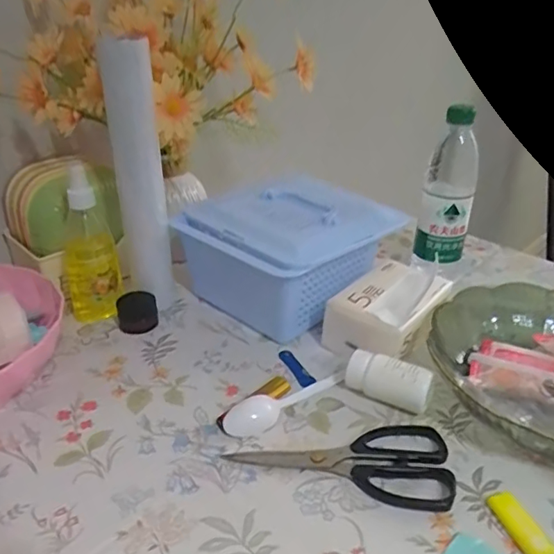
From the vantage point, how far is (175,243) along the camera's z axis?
71.6 cm

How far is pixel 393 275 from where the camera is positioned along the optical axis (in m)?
0.59

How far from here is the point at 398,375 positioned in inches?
19.41

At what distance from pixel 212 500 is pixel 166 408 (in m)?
0.11

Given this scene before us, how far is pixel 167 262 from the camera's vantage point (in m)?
0.66

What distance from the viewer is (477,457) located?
45.6 centimetres

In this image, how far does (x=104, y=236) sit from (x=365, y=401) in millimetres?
337

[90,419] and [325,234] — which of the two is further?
[325,234]

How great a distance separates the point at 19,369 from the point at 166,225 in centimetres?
22.7

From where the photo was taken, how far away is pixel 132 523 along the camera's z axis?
15.58 inches

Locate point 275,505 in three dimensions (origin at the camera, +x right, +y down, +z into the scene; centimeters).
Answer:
(-0.1, 17.7, 41.2)

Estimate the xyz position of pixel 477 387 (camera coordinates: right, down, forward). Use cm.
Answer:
(19.1, 10.5, 50.6)

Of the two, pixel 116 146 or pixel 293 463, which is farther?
pixel 116 146

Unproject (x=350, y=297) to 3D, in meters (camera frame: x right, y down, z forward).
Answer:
(0.077, 0.021, 0.551)

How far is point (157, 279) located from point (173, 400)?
0.645 feet

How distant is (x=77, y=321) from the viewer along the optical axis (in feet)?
2.09

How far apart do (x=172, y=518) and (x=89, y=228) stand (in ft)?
1.06

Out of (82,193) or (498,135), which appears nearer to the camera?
(82,193)

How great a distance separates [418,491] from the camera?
1.379ft

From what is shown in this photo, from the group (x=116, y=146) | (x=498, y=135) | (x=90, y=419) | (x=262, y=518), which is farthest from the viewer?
(x=498, y=135)

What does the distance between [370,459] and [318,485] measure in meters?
0.05

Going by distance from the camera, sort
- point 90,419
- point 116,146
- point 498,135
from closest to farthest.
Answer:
point 90,419 < point 116,146 < point 498,135

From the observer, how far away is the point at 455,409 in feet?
1.66
